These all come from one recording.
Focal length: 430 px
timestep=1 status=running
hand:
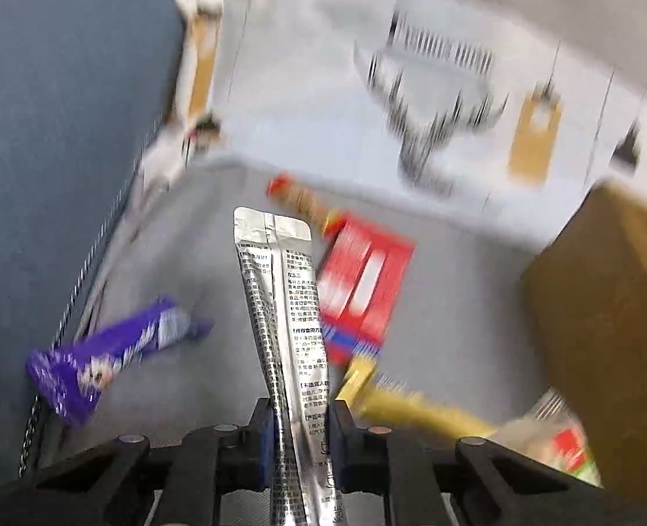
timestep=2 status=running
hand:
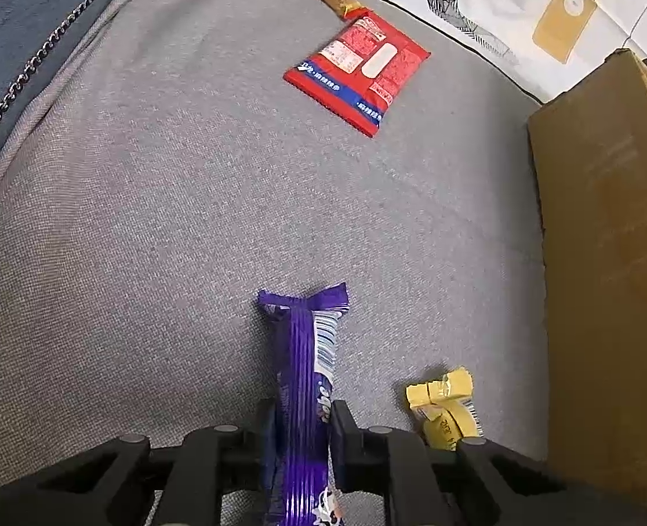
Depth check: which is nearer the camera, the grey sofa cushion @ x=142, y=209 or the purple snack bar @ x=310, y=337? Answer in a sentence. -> The closer one is the purple snack bar.
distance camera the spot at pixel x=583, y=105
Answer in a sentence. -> I'd say 11.6in.
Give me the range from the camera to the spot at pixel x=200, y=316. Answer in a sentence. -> The depth is 6.8in.
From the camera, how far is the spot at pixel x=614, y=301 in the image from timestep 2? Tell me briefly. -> Roughly 8.8in.
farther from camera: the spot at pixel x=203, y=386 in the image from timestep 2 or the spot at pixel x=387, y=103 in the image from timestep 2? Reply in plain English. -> Looks like the spot at pixel x=387, y=103 in the image from timestep 2.
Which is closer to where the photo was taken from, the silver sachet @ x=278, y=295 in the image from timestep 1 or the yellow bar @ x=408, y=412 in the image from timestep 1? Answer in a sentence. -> The silver sachet sits closer.
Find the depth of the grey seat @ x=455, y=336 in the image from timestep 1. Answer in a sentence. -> I'd say 12.4in.
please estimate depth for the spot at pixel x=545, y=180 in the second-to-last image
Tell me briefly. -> About 20.1in from the camera.
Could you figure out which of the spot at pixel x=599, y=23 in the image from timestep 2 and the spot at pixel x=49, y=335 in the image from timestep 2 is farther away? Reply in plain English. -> Looks like the spot at pixel x=599, y=23 in the image from timestep 2.
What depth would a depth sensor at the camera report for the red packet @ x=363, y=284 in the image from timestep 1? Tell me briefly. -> Estimated at 12.2in.
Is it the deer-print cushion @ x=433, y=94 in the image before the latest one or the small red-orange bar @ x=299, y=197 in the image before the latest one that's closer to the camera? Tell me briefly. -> The small red-orange bar.
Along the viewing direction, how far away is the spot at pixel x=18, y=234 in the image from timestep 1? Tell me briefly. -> Estimated at 5.6in.
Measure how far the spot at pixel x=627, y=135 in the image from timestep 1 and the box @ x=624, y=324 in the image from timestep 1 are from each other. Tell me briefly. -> Best guess: 16.4in.
